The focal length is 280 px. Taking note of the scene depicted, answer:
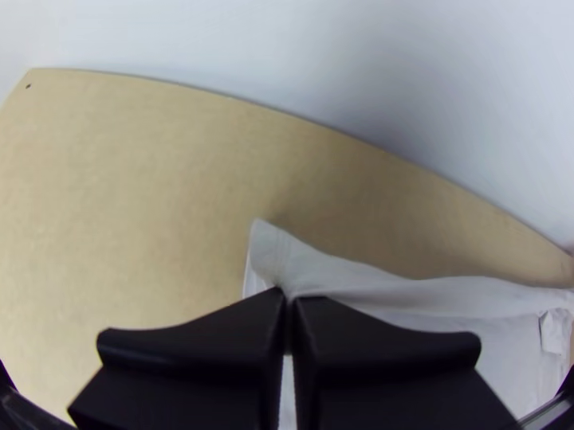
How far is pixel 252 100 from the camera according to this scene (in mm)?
230

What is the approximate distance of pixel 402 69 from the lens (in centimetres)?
17.9

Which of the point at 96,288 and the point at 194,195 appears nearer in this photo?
the point at 96,288

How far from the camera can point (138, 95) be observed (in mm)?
189

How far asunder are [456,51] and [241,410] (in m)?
0.232

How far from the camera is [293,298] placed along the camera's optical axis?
0.089m

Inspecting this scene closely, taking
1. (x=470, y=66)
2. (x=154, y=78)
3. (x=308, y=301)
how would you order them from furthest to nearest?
(x=154, y=78)
(x=470, y=66)
(x=308, y=301)

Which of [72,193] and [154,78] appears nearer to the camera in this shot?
[72,193]

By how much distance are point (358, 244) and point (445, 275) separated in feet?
0.321

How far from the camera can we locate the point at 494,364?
208 mm

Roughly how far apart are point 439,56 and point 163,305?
0.840ft

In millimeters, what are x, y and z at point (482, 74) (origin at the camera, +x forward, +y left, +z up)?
(159, -157, 115)

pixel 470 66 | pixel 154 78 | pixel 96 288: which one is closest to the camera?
pixel 96 288

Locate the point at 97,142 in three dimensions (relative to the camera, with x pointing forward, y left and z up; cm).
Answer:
(16.6, 14.2, 5.5)

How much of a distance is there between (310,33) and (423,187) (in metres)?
0.177

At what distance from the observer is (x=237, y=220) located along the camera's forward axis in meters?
0.180

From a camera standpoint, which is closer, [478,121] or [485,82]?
[485,82]

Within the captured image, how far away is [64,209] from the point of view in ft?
0.468

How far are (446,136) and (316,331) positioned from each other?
0.850ft

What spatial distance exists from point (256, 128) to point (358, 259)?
0.420 feet

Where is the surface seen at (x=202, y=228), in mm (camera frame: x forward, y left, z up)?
(170, 54, -8)

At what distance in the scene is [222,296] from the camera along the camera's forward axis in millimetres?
159

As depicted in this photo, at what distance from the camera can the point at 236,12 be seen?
15.1 centimetres
